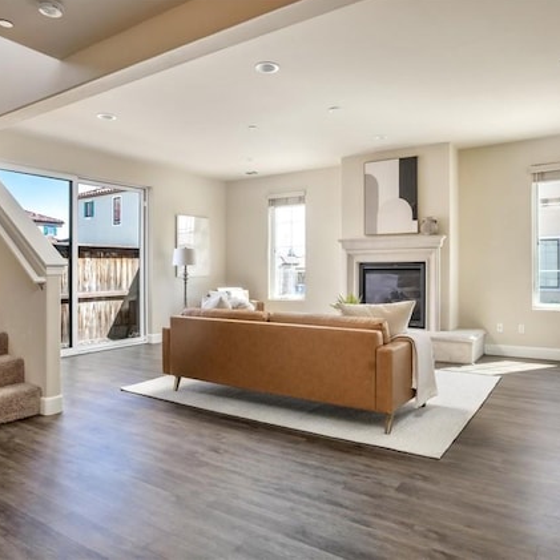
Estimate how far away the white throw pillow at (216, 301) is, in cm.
449.6
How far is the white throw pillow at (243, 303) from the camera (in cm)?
465.8
